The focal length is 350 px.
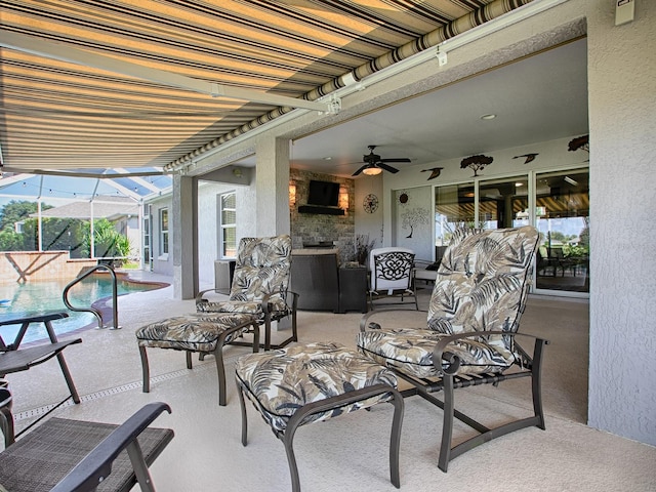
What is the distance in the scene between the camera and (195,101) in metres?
3.51

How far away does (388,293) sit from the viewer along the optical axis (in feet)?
18.9

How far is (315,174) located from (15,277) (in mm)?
10004

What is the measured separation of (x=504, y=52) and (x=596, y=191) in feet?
3.65

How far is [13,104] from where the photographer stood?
331 centimetres

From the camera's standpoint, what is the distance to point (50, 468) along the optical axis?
42.4 inches

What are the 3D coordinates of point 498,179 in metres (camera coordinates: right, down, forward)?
(3.44, -1.33, 7.09)

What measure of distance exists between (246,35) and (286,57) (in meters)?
0.45

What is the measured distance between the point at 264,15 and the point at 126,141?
3.72 meters

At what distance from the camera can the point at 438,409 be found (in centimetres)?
225

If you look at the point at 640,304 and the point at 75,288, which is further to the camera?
the point at 75,288

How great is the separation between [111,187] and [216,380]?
12894 millimetres

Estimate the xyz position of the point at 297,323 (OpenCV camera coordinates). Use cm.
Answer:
(-40, 102, 462)

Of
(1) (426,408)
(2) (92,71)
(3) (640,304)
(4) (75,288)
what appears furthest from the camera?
(4) (75,288)

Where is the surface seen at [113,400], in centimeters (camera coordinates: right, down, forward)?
(-147, 106, 241)

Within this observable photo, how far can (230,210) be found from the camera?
9.15 metres

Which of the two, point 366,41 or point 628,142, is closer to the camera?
point 628,142

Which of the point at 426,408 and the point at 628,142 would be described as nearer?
the point at 628,142

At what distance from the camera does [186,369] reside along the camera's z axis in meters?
2.99

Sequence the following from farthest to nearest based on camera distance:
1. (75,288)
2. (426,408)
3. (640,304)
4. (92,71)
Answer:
(75,288) > (92,71) > (426,408) > (640,304)

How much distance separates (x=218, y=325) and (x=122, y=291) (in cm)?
735

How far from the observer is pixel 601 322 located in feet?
6.31

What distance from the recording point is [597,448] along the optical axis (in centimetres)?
178
